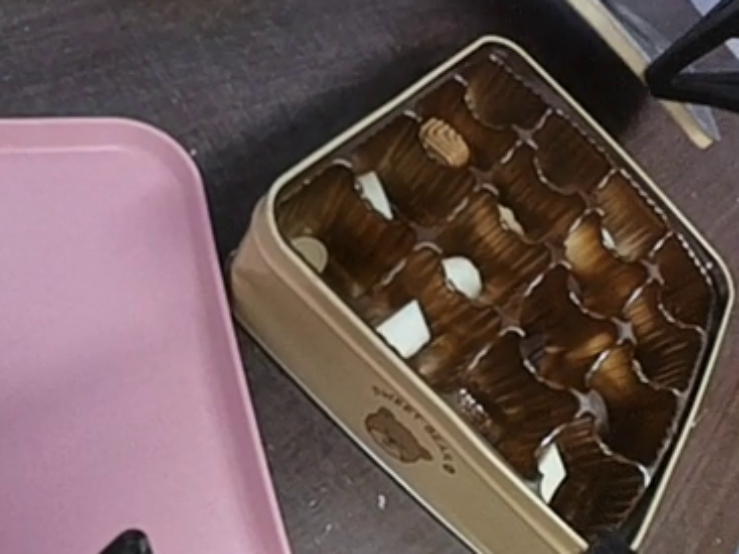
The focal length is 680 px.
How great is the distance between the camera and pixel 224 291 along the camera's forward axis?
252mm

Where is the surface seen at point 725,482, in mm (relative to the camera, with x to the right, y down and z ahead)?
(197, 117, 331)

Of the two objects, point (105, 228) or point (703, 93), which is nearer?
point (105, 228)

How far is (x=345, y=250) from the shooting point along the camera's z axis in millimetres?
262

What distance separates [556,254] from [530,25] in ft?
0.799

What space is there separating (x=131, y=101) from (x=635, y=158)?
315mm

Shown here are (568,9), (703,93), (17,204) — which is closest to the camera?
(17,204)

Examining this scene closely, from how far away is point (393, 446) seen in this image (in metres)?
0.241

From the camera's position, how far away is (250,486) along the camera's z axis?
0.223 m

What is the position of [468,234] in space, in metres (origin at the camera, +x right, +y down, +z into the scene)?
(0.041, -0.018, 0.281)

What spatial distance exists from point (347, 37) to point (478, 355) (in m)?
0.200

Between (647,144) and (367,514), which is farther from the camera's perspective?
(647,144)

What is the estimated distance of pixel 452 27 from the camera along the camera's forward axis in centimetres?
39.6

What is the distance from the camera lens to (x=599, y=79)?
44.5cm

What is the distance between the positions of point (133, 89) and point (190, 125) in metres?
0.031

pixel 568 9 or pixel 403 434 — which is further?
pixel 568 9

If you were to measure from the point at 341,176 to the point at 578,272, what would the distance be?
0.412ft

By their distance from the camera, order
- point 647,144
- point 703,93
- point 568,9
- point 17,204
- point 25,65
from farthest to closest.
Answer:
point 568,9, point 647,144, point 703,93, point 25,65, point 17,204

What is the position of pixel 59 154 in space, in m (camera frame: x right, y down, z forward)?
(-0.123, -0.047, 0.246)

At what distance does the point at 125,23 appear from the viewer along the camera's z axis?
29.1cm

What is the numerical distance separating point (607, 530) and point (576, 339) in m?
0.080

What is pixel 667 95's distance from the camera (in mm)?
324

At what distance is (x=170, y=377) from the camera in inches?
9.14
